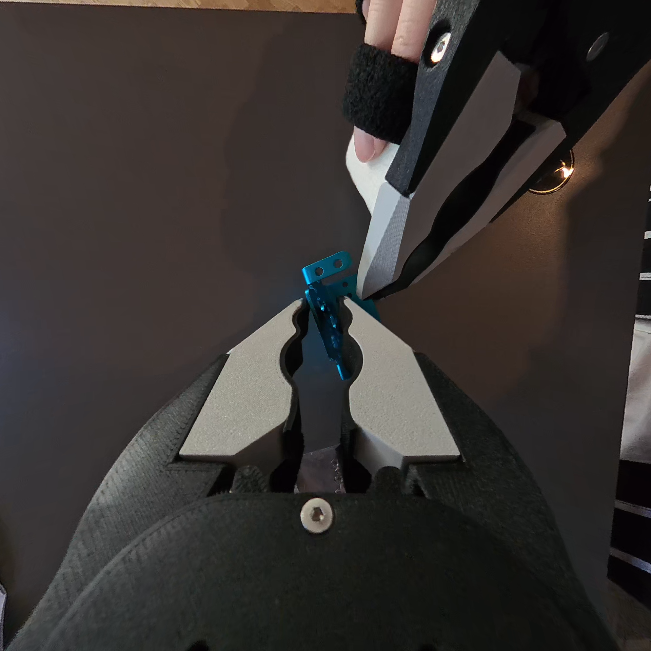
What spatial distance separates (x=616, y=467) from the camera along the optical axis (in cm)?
17.4

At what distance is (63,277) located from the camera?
0.527ft

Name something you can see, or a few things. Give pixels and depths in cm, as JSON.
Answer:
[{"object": "dark table", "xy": [140, 211], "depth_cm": 15.9}, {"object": "small blue metal bracket assembly", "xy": [327, 269], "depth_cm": 13.1}, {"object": "black strap", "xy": [376, 95], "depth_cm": 9.2}]

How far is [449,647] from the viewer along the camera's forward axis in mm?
37

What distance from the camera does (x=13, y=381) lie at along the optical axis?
16.5cm

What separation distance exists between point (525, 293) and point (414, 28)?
144 mm

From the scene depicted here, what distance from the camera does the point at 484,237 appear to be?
163 mm

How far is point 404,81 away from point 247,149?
102mm

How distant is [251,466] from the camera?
6.1 cm

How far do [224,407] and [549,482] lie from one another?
0.695 feet

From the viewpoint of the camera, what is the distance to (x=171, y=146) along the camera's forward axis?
0.156 m

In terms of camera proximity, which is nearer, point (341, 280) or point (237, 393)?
point (237, 393)

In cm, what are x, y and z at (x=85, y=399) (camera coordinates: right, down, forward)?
(-14.6, 4.5, 16.6)

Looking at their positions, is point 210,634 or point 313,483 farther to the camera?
point 313,483

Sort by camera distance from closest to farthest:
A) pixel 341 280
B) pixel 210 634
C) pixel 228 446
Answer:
pixel 210 634, pixel 228 446, pixel 341 280

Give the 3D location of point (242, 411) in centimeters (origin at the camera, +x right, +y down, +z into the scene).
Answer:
(-2.3, 2.4, 7.5)

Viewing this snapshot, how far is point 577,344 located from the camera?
0.168 metres

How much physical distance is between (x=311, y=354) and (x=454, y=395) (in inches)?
3.90
